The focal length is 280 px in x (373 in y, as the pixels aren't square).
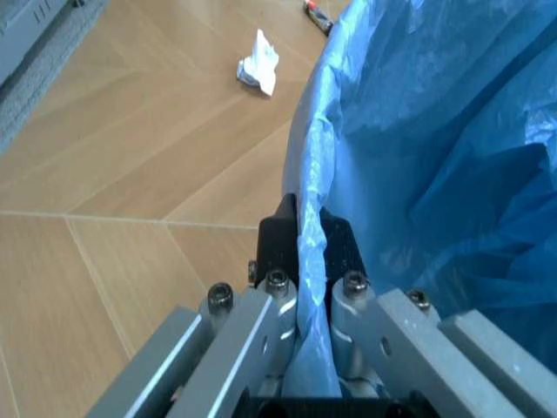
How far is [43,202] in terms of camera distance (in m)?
0.59

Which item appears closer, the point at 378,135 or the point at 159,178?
the point at 378,135

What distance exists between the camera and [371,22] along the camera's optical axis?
0.14 meters

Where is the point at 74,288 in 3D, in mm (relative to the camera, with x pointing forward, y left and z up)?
(507, 367, -105)

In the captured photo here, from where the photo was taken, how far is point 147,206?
0.60 m

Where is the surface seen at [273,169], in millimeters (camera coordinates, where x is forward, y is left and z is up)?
(663, 8, 74)

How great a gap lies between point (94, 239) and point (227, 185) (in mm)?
277

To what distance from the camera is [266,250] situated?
0.11 m

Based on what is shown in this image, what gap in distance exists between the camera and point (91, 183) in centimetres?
62.4

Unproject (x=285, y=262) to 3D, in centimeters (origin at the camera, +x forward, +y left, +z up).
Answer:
(10.4, -0.3, -1.4)

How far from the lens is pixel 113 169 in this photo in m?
0.65

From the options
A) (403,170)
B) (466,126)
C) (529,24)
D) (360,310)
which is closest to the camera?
(360,310)

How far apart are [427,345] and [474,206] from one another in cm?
17.4

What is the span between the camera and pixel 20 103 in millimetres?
737

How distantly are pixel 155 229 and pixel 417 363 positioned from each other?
0.58 meters

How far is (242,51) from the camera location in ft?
2.92

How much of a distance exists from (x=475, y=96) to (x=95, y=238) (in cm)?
62.6

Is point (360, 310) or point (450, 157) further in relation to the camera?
point (450, 157)

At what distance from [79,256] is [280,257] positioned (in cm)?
57.8

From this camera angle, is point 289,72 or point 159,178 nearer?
point 159,178

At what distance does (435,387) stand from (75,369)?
54.5 centimetres

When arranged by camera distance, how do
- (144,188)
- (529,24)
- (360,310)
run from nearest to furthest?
(360,310) → (529,24) → (144,188)

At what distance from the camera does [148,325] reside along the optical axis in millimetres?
481
